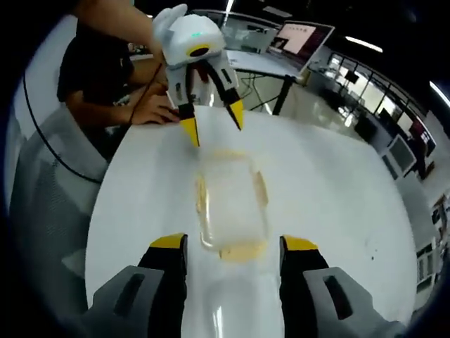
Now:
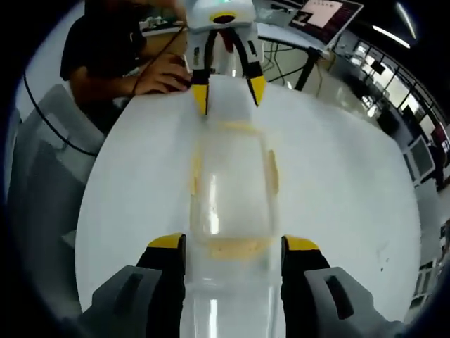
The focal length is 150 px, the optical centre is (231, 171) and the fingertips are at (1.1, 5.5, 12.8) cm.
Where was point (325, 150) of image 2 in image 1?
[304, 165]
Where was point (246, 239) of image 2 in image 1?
[244, 243]
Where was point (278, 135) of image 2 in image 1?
[263, 157]
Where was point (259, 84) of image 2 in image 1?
[238, 109]
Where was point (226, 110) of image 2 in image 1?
[215, 137]
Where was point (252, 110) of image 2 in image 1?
[236, 135]
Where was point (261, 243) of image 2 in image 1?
[258, 247]
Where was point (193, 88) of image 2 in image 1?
[182, 122]
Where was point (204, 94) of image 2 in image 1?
[194, 125]
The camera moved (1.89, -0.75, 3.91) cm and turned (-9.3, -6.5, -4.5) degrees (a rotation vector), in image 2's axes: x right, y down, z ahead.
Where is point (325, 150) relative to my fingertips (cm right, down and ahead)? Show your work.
Same point in image 1: (304, 165)
Lens distortion: too large to triangulate
Estimated depth ~ 25.6 cm
Right of the camera ~ 18.9 cm
Down from the camera ~ -4.3 cm
Offset = (right, down, depth) - fingertips = (18.9, -4.3, 25.6) - (1.1, 5.5, 12.8) = (17.8, -9.8, 12.8) cm
Between the fingers? no
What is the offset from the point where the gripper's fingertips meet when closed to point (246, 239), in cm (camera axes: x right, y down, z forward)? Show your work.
Same point in image 1: (244, 243)
Lens distortion: too large to triangulate
Estimated depth ~ 16.4 cm
Right of the camera ~ 1.8 cm
Down from the camera ~ 8.1 cm
Offset = (right, down, depth) - fingertips = (1.8, 8.1, 16.4) - (1.1, 5.5, 12.8) = (0.7, 2.6, 3.6) cm
Between the fingers? no
